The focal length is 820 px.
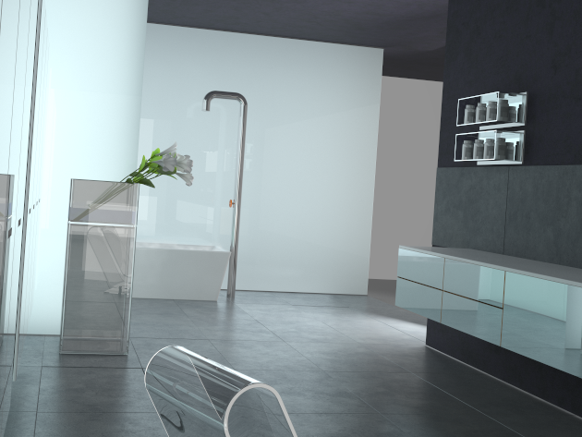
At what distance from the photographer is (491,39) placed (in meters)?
7.70

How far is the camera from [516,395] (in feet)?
22.1

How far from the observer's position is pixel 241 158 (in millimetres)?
11199

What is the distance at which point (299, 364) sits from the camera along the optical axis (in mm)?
7263

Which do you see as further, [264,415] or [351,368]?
[351,368]

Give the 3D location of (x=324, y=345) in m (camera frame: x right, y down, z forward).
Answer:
(0.33, 1.26, 8.27)

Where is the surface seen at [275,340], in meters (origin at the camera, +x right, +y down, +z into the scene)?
(-0.16, 1.23, 8.31)

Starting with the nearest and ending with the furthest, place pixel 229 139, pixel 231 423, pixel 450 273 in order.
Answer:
pixel 231 423, pixel 450 273, pixel 229 139

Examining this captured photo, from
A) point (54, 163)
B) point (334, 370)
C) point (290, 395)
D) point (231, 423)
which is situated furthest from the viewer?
point (54, 163)

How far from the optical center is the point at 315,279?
1238 centimetres

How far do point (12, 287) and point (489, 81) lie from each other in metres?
5.45

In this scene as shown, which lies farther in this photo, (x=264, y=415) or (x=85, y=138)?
(x=85, y=138)

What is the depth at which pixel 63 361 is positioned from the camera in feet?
21.8

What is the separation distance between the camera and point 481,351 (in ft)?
24.9

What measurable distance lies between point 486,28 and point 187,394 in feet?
19.3

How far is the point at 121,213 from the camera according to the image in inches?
275

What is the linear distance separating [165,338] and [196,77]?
495cm

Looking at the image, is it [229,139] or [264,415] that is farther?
[229,139]

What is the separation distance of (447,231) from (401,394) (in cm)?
232

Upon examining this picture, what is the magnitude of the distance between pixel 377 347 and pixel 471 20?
11.1 feet

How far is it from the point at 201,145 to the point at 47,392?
653cm

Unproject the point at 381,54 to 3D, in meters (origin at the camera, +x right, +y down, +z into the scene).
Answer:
(1.37, -2.49, 12.48)

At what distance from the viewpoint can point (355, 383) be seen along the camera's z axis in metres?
6.69
